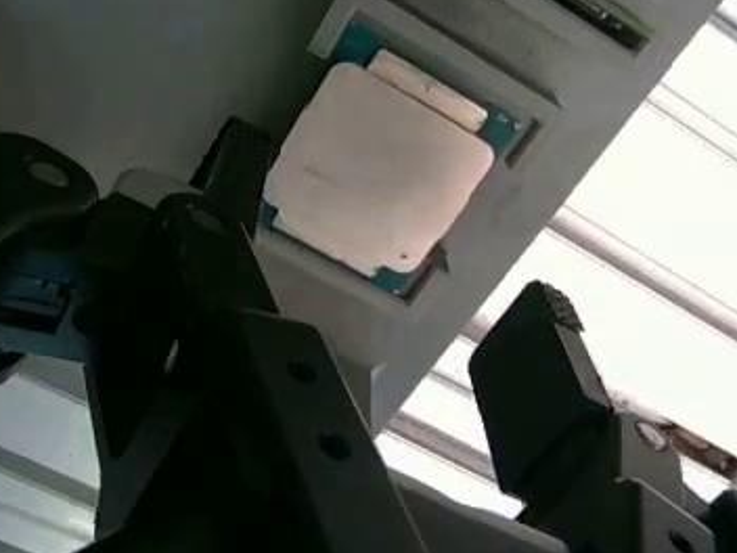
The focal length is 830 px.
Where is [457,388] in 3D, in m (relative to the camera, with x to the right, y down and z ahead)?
(0.026, 0.033, 0.245)

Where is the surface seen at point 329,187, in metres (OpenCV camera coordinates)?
(-0.009, -0.020, 0.190)

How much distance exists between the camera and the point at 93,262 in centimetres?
10.3

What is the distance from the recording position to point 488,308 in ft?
0.756

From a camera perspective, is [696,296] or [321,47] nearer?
[321,47]

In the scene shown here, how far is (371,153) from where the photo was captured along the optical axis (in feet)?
0.611

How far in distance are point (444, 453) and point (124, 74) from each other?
145 mm

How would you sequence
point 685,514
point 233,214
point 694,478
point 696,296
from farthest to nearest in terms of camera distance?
1. point 694,478
2. point 696,296
3. point 233,214
4. point 685,514

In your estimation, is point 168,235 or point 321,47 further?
point 321,47

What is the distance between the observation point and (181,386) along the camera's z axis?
0.098 metres

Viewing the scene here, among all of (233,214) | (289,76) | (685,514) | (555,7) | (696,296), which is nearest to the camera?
(685,514)

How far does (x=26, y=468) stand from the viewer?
25.9 cm

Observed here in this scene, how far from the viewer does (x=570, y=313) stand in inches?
5.92

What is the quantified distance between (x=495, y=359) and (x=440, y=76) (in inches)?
2.64

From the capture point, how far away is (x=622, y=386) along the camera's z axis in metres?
0.245

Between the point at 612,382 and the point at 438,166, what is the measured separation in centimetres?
9.6

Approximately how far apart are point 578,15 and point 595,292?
8.7 cm

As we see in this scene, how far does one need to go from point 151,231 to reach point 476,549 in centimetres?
5.8

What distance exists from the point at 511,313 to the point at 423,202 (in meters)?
0.047

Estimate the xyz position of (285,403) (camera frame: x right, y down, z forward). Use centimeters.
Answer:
(-0.8, 1.2, 8.1)

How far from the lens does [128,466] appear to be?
0.333 feet

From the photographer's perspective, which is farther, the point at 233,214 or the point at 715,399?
the point at 715,399

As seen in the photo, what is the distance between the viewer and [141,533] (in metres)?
0.073
